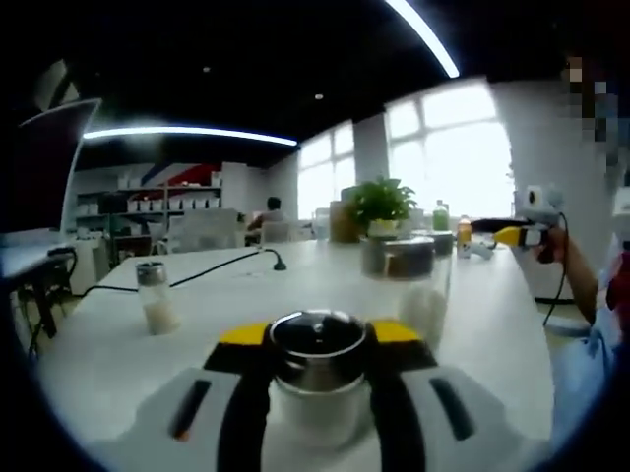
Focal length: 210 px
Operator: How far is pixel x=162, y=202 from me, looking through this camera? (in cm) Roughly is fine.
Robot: 371 centimeters.
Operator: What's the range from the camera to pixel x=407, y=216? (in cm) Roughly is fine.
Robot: 104 centimeters.
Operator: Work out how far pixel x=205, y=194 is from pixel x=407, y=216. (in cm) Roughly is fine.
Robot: 483 centimeters.
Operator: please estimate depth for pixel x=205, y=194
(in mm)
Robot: 4442 millimeters.
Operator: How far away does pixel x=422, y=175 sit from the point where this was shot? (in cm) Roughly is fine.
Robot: 240 centimeters.
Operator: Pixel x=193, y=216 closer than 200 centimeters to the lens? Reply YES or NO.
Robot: YES.
